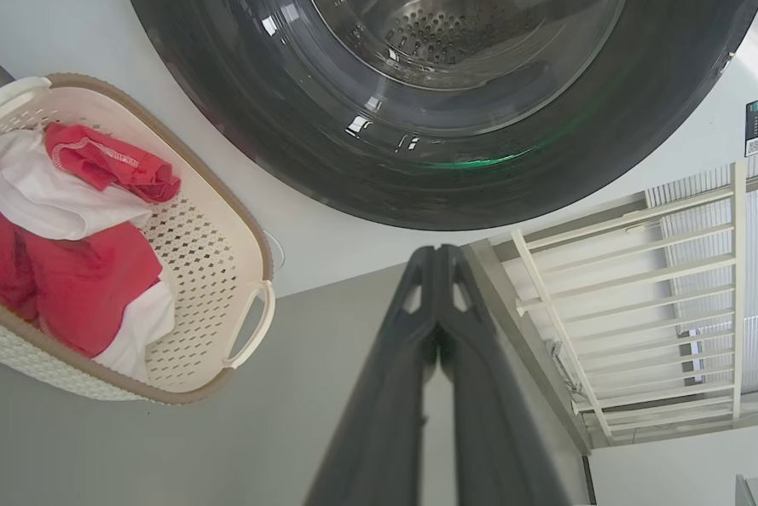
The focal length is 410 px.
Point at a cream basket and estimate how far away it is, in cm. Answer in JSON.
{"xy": [203, 231], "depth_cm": 49.6}
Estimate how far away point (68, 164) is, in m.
0.368
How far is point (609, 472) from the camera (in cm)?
232.8
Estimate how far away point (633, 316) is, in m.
1.863
